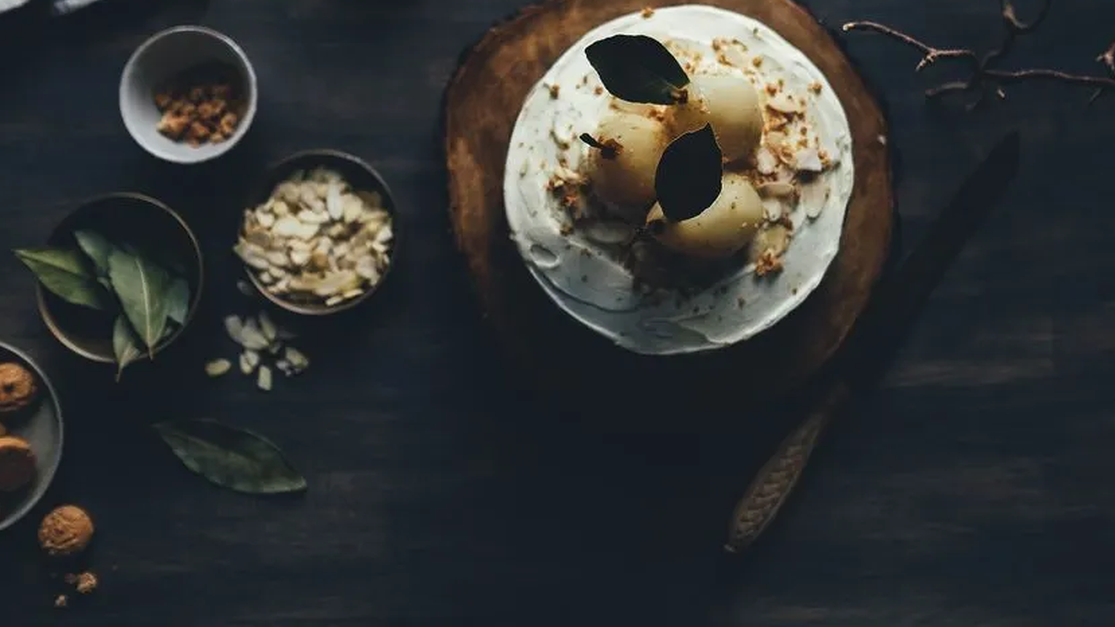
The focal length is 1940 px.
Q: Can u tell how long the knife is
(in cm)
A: 27.9 cm.
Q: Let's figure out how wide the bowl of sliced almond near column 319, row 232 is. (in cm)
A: 9.0 cm.
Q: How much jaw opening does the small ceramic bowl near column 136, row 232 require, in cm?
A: 9.3 cm.
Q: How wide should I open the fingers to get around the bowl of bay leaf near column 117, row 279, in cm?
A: 9.3 cm.
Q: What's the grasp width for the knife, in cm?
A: 2.5 cm.
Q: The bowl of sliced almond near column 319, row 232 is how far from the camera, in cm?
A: 105.3 cm.
